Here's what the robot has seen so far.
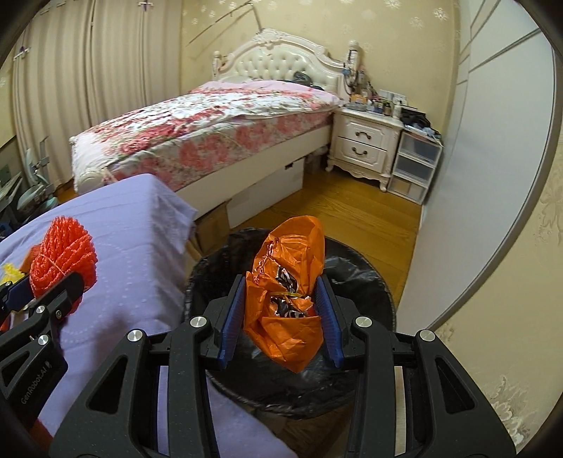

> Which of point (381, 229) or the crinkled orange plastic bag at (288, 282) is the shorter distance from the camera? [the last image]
The crinkled orange plastic bag at (288, 282).
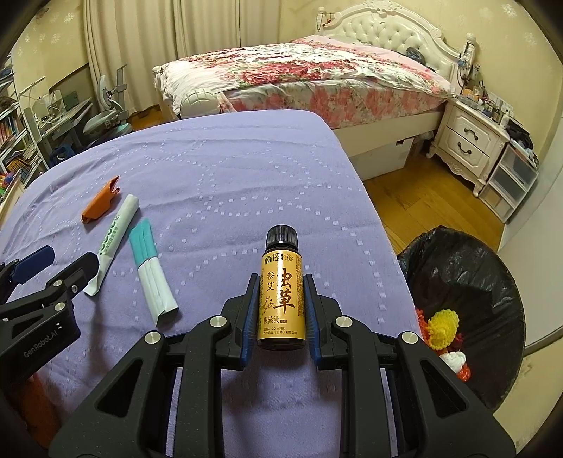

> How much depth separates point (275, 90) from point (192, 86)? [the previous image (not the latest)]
Approx. 3.7 ft.
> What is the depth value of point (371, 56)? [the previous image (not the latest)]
Approx. 4.4 ft.
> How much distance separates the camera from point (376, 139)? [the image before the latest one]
Approx. 4.6 ft.
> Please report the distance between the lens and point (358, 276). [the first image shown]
Approx. 1.0 ft.
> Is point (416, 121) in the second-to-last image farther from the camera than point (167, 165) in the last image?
Yes.
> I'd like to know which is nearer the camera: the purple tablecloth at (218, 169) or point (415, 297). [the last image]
The purple tablecloth at (218, 169).
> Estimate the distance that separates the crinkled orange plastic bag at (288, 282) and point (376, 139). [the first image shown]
Approx. 5.3 ft.
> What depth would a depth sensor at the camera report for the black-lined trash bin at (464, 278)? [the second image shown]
Approx. 0.8 ft.
